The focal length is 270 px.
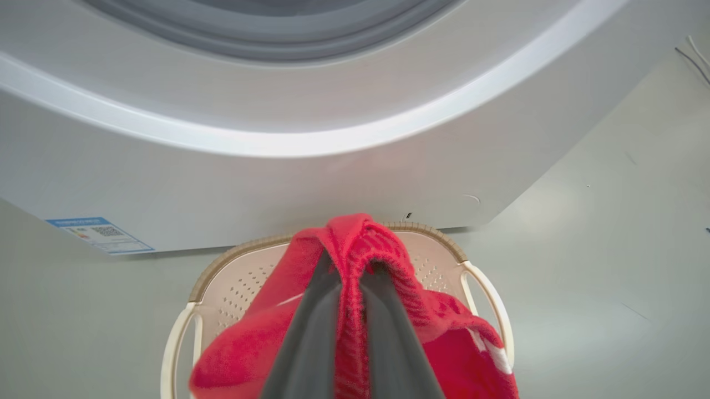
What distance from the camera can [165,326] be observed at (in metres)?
0.31
